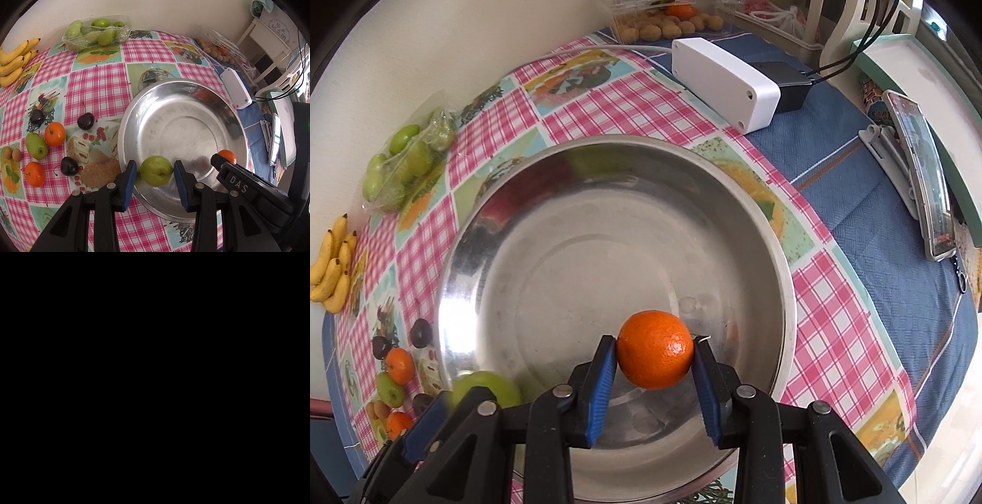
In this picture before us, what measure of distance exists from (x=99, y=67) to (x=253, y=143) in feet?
1.38

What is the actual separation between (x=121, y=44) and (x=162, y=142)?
0.27 m

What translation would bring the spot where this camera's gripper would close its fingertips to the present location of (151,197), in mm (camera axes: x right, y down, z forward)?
(-3, 47, 6)

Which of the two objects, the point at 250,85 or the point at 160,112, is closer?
the point at 160,112

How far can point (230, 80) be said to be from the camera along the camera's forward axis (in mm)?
255

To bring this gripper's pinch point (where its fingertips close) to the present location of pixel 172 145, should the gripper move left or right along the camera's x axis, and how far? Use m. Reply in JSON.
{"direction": "right", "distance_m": 0.028}

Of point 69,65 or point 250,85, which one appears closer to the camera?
point 69,65

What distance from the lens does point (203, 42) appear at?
0.32 meters

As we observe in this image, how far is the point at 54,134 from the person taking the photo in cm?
12.4

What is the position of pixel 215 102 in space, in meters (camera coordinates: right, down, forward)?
(0.123, -0.062, 0.213)

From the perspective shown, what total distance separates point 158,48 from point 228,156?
30.5 cm

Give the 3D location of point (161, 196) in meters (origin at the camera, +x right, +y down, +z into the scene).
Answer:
(0.011, 0.090, 0.153)

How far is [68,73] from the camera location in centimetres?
18.2

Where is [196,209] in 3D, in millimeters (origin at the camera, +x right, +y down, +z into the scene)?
(29, 53, 66)

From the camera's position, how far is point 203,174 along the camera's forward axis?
0.18 m

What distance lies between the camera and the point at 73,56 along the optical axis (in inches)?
7.92

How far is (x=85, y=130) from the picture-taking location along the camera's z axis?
0.16m

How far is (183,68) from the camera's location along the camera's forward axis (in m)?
0.25

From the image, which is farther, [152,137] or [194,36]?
[194,36]

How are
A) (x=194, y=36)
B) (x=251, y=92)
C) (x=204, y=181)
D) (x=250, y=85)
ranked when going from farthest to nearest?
(x=250, y=85) → (x=194, y=36) → (x=251, y=92) → (x=204, y=181)

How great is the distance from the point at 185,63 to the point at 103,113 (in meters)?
0.23

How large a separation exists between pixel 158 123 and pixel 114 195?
140mm

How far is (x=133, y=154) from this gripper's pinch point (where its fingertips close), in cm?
4.0

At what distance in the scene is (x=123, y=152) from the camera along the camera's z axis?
13.6cm

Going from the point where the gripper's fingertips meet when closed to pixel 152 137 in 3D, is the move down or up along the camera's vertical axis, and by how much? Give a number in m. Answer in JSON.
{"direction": "up", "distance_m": 0.028}

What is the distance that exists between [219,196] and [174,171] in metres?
0.06

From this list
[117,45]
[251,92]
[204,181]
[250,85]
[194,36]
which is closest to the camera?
[204,181]
